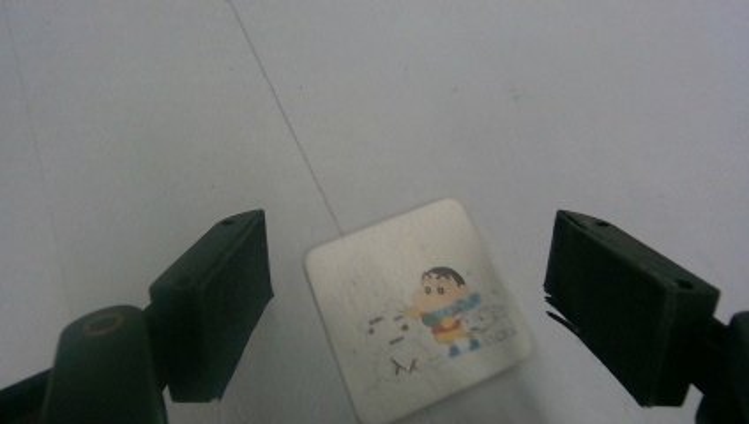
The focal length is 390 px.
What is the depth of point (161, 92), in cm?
15.4
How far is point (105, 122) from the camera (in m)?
0.150
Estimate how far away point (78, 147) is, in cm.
14.6
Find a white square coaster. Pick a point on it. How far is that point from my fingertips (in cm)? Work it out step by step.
Where the fingertips would meet: pixel (404, 234), depth ~ 11.2 cm
White square coaster: pixel (428, 331), depth ~ 11.9 cm
Ahead = object depth - fingertip depth = 11.9 - 11.2 = 0.7 cm
Right of the fingertips ~ 0.8 cm
Down from the fingertips ~ 3.1 cm
Total distance = sqrt(ahead**2 + right**2 + down**2) = sqrt(0.7**2 + 0.8**2 + 3.1**2) = 3.3 cm
